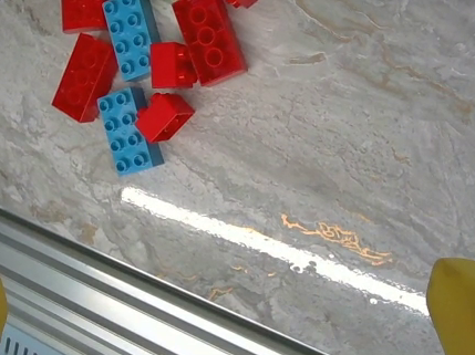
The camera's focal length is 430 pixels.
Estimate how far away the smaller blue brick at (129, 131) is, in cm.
32.9
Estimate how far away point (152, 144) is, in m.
0.330
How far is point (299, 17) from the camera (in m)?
0.300
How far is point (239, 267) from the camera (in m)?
0.323
